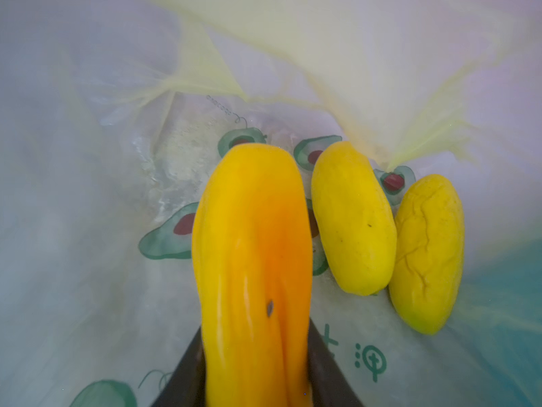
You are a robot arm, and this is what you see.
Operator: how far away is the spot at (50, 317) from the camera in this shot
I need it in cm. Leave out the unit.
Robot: 13.6
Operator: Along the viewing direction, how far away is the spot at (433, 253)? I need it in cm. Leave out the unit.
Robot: 17.1
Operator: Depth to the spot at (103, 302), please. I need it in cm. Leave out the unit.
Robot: 14.7
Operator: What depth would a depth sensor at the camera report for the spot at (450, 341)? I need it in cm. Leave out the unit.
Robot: 19.4
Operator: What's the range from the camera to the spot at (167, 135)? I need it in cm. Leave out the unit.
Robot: 21.2
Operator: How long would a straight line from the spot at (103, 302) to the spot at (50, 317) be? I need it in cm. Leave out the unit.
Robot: 3.0
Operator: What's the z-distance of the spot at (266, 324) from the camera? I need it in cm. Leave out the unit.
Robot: 7.0
